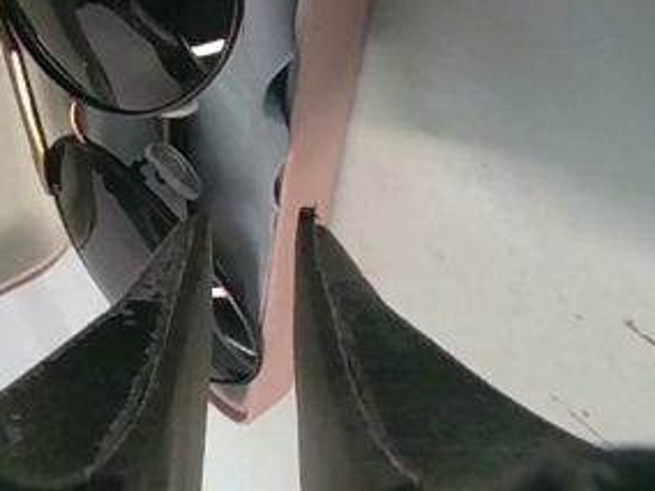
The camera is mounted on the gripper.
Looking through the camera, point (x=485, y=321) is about 17 centimetres away.
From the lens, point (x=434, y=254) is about 17 centimetres away.
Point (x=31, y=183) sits 24 centimetres from the camera.
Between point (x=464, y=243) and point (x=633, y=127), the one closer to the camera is point (x=633, y=127).
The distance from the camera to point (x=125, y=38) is 15 centimetres.
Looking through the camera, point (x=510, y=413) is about 8 centimetres away.
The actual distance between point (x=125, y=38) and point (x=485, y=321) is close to 7 centimetres.
